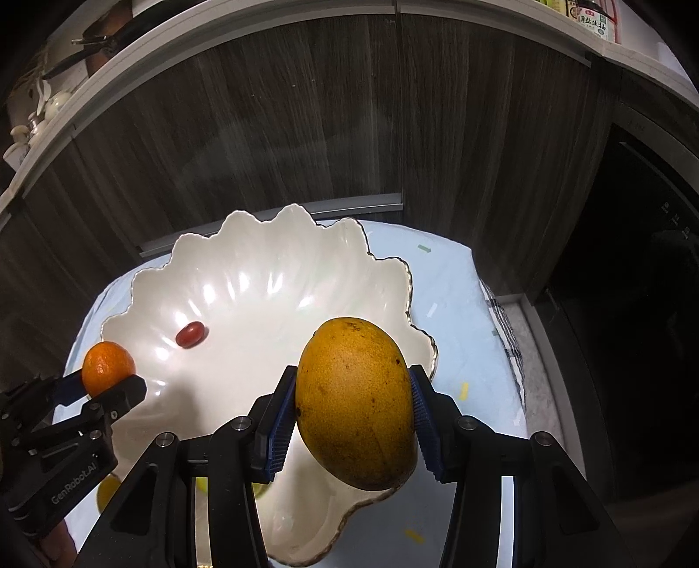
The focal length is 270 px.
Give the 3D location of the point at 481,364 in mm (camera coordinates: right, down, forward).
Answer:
(98, 49, 188)

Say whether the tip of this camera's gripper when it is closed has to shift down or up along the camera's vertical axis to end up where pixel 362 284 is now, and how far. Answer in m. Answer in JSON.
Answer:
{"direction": "up", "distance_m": 0.049}

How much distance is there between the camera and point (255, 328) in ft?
0.771

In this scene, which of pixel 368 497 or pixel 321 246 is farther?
pixel 321 246

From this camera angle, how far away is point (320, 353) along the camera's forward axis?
100 millimetres

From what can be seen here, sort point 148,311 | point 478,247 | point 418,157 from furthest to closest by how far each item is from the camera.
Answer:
1. point 478,247
2. point 418,157
3. point 148,311

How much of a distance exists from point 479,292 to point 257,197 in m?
0.381

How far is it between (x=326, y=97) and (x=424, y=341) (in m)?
0.349

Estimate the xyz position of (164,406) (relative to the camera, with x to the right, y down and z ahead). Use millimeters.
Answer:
(-172, 96, 188)

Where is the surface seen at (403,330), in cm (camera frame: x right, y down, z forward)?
(3.0, 1.9, 16.3)

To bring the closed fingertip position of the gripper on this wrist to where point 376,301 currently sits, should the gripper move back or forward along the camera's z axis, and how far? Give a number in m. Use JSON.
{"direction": "forward", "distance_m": 0.060}

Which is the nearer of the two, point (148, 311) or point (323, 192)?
point (148, 311)

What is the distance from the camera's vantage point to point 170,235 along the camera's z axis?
0.451 meters

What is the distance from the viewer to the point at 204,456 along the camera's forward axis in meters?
0.061

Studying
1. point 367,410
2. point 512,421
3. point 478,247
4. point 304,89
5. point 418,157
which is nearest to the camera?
point 367,410

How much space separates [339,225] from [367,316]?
7.8 cm

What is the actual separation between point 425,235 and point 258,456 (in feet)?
0.871

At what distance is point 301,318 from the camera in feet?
0.766

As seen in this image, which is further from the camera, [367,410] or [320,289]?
[320,289]

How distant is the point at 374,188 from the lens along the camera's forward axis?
0.427 meters

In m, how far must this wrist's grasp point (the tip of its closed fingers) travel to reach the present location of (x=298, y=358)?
0.097

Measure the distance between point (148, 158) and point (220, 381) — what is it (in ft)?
1.334

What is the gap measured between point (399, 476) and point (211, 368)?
0.634 ft

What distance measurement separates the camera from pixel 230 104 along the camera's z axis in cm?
28.0

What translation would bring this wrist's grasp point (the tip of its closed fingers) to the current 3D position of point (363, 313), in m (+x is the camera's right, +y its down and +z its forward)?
(0.006, -0.027, 0.071)

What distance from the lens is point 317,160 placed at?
377 millimetres

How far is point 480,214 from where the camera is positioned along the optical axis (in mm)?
471
